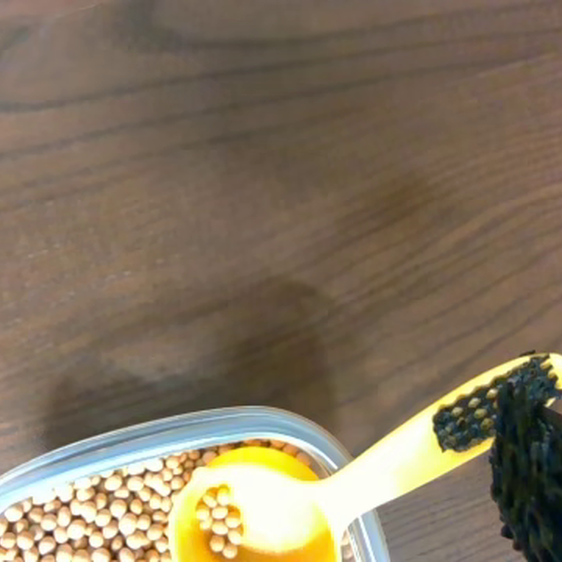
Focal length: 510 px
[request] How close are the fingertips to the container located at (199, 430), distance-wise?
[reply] Around 3.6 in
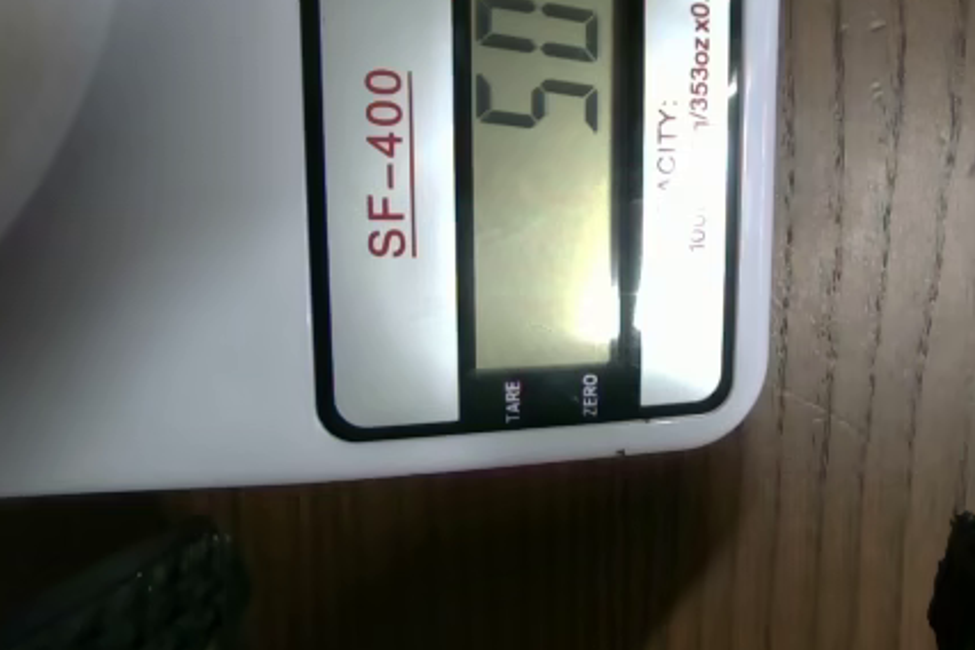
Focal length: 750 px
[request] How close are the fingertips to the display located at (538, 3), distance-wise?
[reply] Around 2.8 in
